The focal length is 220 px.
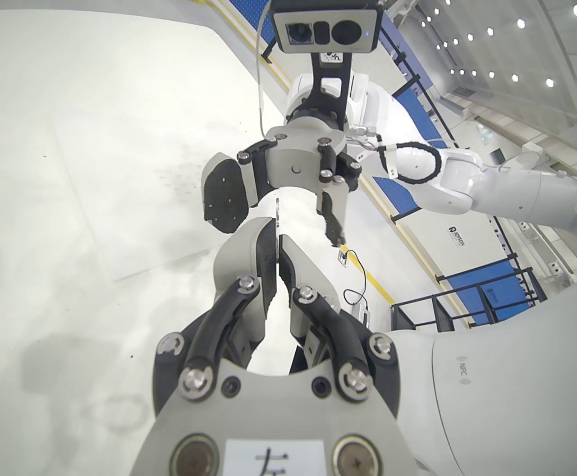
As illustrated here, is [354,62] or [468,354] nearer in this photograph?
[468,354]

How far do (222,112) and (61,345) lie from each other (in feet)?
1.402

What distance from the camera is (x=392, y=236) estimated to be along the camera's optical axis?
334.5 centimetres

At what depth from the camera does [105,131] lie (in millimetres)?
245

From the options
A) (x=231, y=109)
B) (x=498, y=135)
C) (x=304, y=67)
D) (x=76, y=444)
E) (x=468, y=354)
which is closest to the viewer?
(x=76, y=444)

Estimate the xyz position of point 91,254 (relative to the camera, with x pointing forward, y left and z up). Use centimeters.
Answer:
(19.6, 17.9, -1.5)

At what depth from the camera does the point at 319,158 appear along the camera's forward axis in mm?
171

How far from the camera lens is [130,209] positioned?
234 mm

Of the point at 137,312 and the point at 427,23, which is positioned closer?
the point at 137,312

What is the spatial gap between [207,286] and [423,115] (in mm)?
3173

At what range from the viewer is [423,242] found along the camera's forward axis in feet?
12.506

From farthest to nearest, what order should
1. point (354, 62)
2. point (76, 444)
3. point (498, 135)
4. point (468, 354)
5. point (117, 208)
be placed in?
point (498, 135), point (354, 62), point (468, 354), point (117, 208), point (76, 444)

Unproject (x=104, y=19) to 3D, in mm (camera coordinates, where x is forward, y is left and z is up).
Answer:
(301, 282, 351)

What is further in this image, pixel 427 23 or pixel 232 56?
pixel 427 23

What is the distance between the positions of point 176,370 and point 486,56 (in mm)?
6934

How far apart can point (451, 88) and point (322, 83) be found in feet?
22.889

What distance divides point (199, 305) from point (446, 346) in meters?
0.370

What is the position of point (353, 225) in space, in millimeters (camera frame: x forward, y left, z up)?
(2525, -856, 154)

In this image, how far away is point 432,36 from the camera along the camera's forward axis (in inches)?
167.97

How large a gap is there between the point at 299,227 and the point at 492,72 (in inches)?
265.80

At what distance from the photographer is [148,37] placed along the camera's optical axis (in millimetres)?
357

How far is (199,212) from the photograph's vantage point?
293 mm

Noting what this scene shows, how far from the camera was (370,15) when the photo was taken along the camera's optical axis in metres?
0.114
